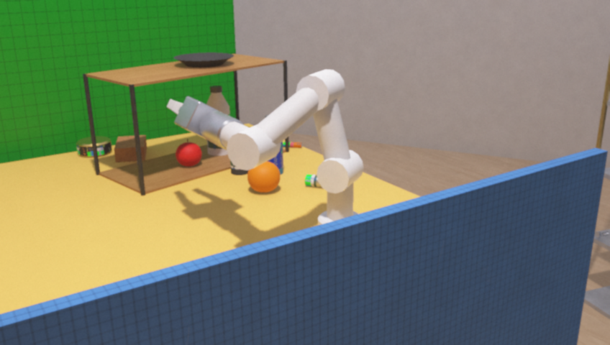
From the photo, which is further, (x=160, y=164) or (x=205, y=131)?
(x=160, y=164)

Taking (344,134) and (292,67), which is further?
(292,67)

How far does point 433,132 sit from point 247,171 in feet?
9.746

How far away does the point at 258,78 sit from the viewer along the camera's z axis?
4.623 meters

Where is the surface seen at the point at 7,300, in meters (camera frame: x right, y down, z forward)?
(-0.428, 0.185, 0.859)

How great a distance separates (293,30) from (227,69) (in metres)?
3.135

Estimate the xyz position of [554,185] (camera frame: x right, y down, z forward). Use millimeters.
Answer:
(347, 18, 828)

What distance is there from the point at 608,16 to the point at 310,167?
2.859m

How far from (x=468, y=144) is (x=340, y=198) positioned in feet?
10.633

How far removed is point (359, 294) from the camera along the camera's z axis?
672mm

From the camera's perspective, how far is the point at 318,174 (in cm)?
100.5

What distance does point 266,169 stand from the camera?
4.040 ft

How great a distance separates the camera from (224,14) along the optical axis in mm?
1782

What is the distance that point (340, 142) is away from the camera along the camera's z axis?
0.990 m

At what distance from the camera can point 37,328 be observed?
0.479m

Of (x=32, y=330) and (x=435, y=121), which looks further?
(x=435, y=121)

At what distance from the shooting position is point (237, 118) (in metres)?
1.647

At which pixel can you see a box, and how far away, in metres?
(129,149), 1.467 metres
